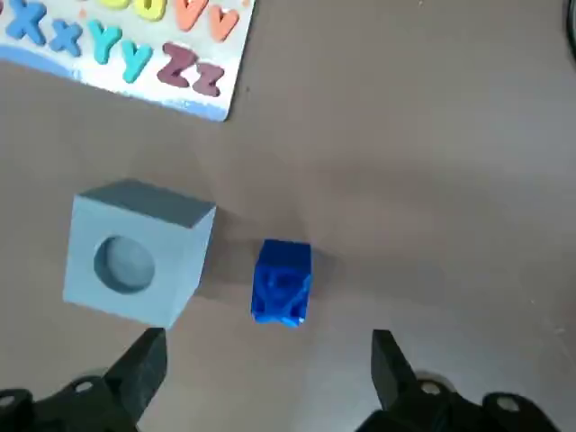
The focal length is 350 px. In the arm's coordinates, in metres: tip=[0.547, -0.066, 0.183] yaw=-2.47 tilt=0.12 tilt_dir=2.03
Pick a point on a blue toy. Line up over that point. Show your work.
Blue toy: pixel (283, 281)
Going straight down, the gripper lands at: (288, 226)
Error right in the picture ~ -0.002 m
Error up in the picture ~ -0.025 m
Picture right, in the arm's axes = (cos(yaw), sin(yaw)) = (cos(-2.47), sin(-2.47)) = (-0.783, -0.622)
Picture up, in the arm's axes = (-sin(yaw), cos(yaw)) = (0.622, -0.783)
Move = error right * picture right + error up * picture up = -0.002 * (-0.783, -0.622) + (-0.025) * (0.622, -0.783) = (-0.014, 0.021) m
New position = tip + move = (0.547, -0.066) + (-0.014, 0.021) = (0.533, -0.045) m
Distance to move = sqrt((-0.014)**2 + 0.021**2) = 0.025 m
Lined up already (within 0.02 m)? 0.025 >= 0.02, so no
